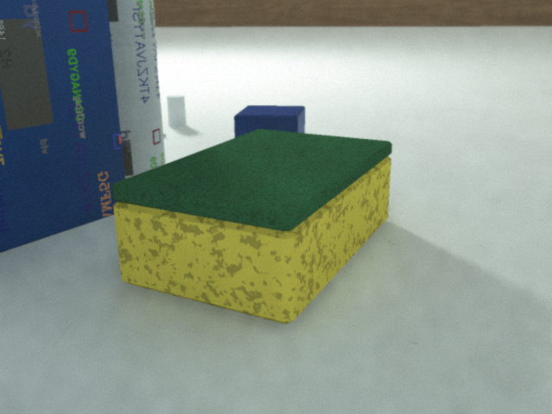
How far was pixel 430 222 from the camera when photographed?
26.7cm

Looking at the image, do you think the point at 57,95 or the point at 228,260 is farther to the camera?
the point at 57,95

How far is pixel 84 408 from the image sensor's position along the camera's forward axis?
0.144 meters

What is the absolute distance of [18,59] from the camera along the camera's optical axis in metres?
0.227

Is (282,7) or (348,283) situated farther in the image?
(282,7)

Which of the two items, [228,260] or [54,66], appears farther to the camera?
[54,66]

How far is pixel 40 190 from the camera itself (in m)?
0.246

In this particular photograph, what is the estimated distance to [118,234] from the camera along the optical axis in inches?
7.91

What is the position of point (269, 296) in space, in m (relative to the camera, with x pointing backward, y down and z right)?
(-0.178, 0.028, -0.002)

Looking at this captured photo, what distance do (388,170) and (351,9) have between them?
3322 mm

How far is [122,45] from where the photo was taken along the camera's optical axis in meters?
0.307

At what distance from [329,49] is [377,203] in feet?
4.142

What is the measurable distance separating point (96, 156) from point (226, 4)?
3.549m

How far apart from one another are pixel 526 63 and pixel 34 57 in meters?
0.990

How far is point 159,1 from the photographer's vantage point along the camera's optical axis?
146.00 inches

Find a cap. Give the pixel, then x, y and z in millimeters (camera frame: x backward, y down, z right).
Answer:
[176,110], at (-487, -83, -86)

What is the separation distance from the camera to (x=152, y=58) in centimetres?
32.4

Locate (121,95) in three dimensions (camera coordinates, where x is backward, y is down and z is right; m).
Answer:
(-0.314, -0.062, -0.086)
